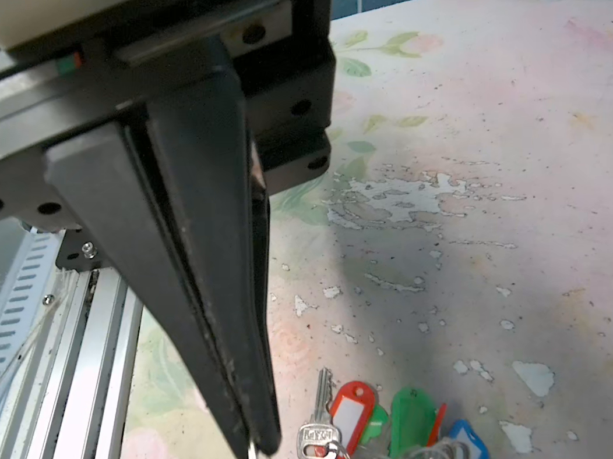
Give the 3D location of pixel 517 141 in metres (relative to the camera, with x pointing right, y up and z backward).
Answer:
(0.174, 0.067, -0.363)

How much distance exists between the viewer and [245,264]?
2.91 inches

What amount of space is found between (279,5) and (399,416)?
20.0 centimetres

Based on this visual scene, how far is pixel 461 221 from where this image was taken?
313 mm

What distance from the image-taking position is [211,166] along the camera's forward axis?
73mm

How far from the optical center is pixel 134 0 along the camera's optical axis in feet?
0.27

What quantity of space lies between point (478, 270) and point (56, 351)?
312 mm

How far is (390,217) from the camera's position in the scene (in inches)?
12.73

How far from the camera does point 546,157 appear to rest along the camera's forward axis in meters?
0.35

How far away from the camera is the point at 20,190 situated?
75mm

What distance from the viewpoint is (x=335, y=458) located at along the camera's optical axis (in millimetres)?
211

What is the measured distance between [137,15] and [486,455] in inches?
9.14

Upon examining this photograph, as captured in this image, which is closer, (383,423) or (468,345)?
(383,423)

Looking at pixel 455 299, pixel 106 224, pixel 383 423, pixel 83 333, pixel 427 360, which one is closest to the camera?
pixel 106 224

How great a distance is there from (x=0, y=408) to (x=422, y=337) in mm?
296

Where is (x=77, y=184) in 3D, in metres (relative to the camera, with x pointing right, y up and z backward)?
(-0.042, 0.008, -0.069)

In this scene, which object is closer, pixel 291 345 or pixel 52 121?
pixel 52 121
